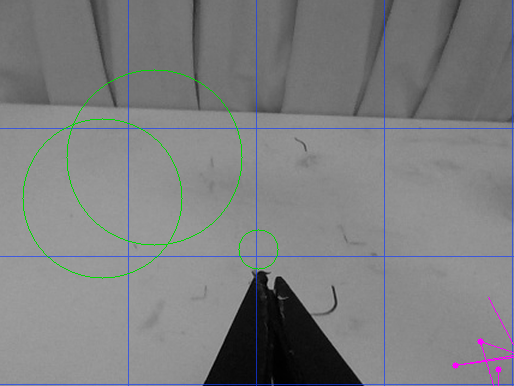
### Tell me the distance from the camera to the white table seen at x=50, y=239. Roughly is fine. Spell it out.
Forty-six centimetres.

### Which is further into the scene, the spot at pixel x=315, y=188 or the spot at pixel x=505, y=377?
The spot at pixel x=315, y=188.

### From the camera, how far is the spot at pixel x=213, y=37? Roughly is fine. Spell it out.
Sixty-two centimetres.

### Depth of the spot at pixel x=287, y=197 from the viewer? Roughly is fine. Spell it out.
Fifty-four centimetres.

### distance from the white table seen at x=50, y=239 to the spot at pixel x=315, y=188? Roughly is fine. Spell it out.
Twenty-nine centimetres.

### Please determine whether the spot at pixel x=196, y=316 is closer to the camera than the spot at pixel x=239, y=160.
Yes.

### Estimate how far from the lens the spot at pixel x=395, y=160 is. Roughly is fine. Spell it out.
Sixty-two centimetres.

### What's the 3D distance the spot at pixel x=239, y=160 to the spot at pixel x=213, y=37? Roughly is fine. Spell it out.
Seventeen centimetres.

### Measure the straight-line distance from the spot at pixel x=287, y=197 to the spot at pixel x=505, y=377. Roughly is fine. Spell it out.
Twenty-six centimetres.

